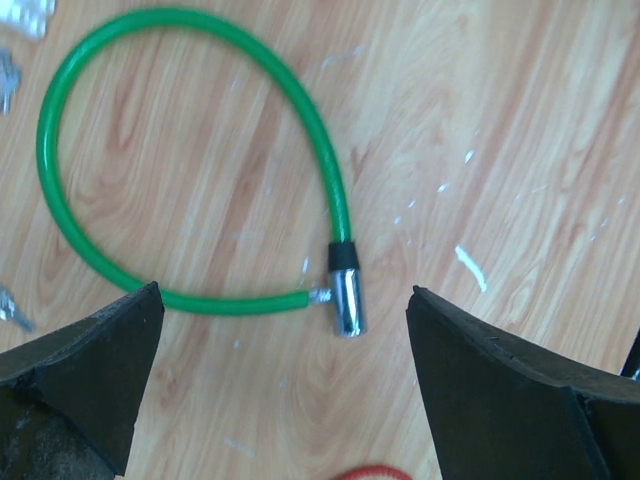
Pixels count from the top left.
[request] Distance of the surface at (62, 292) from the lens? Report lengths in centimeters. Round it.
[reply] It's roughly 29cm from the lens.
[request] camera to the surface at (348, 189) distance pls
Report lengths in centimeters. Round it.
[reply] I'd estimate 28cm.
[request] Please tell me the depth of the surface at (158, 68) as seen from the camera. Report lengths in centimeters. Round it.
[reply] Its depth is about 28cm.
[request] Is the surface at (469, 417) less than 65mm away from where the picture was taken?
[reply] nope
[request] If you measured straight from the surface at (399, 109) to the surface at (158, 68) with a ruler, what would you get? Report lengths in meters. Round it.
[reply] Approximately 0.16m.
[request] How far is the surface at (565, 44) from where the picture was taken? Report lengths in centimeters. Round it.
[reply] Somewhere near 28cm.
